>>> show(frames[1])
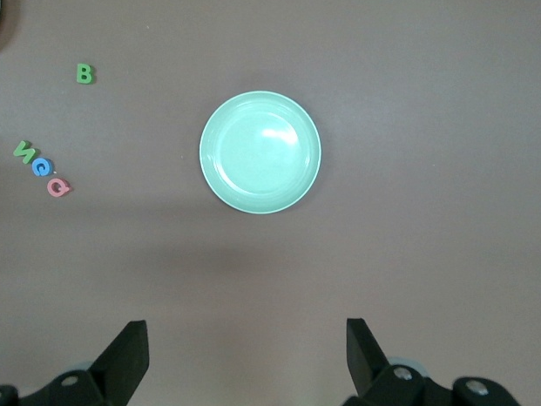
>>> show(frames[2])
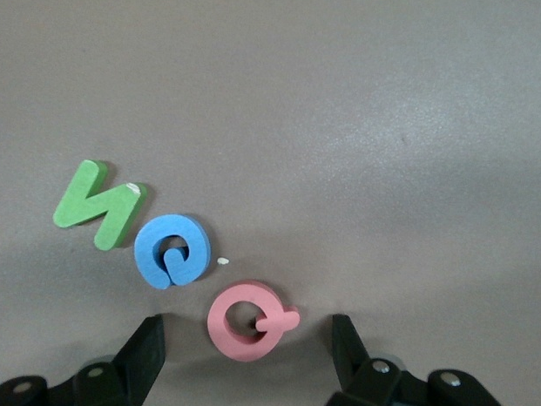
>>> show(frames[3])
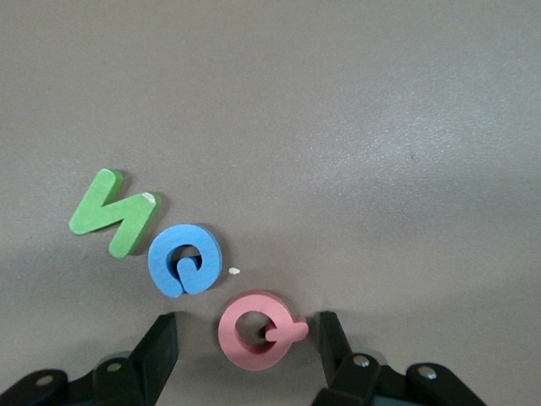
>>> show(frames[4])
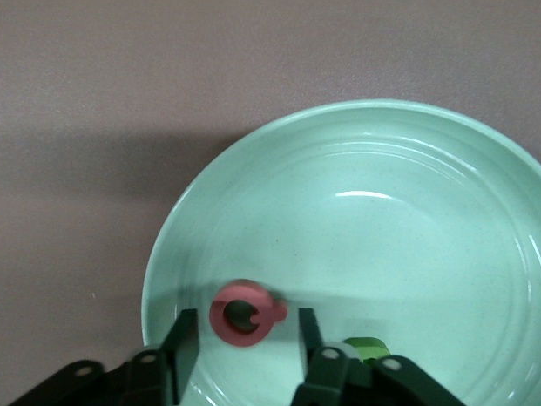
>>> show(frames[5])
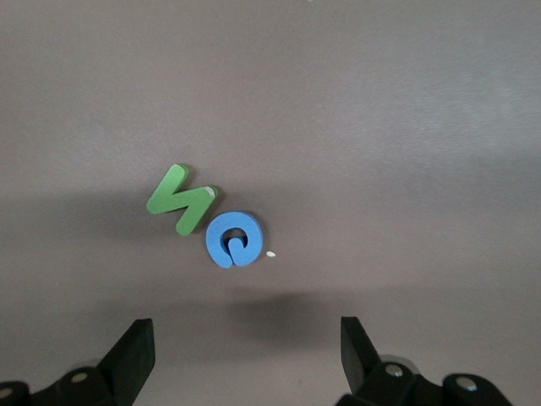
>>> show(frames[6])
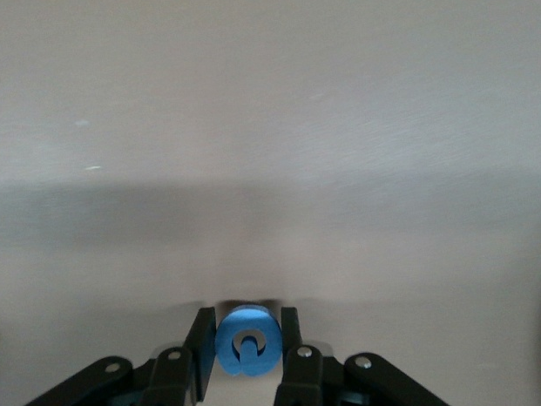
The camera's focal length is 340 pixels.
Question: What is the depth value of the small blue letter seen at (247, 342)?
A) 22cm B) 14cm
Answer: B)

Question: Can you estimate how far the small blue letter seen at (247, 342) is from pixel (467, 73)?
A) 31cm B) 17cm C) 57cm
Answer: B)

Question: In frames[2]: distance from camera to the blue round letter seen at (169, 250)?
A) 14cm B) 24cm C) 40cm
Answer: A)

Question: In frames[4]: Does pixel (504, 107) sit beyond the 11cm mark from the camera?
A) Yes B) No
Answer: A)

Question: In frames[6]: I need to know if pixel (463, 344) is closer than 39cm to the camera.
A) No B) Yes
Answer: B)

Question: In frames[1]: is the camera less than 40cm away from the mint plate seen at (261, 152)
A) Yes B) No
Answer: B)

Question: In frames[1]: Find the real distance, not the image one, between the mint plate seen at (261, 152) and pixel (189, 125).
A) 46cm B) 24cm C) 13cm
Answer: C)

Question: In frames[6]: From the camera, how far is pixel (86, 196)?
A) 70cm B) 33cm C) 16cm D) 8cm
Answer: C)

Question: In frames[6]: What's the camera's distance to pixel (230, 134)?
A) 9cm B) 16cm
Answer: B)

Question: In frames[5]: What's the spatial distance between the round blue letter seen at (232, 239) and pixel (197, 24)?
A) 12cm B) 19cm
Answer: A)

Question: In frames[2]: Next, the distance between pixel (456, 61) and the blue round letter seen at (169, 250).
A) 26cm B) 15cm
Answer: B)

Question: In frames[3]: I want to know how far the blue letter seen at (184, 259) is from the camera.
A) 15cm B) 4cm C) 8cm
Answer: A)

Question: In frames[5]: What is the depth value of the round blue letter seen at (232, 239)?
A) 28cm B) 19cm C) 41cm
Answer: B)

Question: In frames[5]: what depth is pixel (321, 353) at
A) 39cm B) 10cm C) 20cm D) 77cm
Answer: C)

